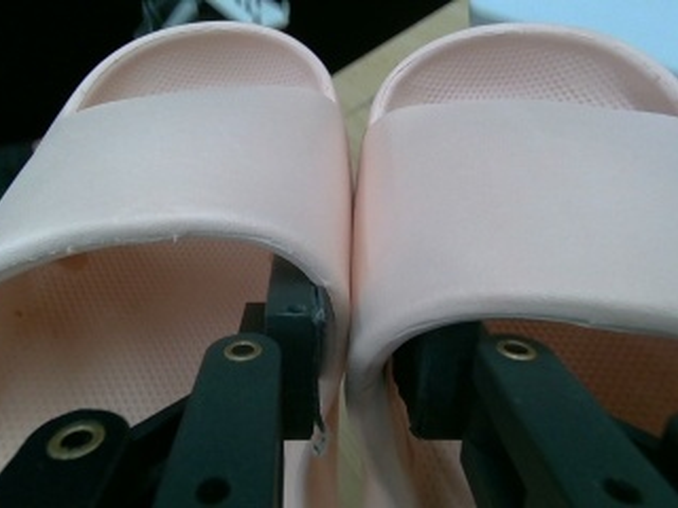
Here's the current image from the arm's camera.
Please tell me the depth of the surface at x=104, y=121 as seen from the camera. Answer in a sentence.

Seen from the camera, the surface at x=104, y=121 lies at a depth of 11.1 centimetres.

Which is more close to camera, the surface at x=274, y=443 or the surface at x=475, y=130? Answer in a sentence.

When the surface at x=274, y=443 and the surface at x=475, y=130 are compared by distance to the camera, the closer is the surface at x=274, y=443.

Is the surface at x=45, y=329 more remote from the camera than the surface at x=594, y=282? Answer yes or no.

yes

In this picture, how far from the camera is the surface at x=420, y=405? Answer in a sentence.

The surface at x=420, y=405 lies at roughly 8.3 centimetres from the camera.

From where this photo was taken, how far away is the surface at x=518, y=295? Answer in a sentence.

The z-distance from the camera to the surface at x=518, y=295 is 7.4 centimetres.

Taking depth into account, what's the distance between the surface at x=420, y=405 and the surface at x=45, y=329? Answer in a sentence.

The surface at x=45, y=329 lies at a distance from the surface at x=420, y=405 of about 11.2 centimetres.

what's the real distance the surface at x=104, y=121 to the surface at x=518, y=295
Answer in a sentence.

The direct distance between the surface at x=104, y=121 and the surface at x=518, y=295 works out to 10.2 centimetres.

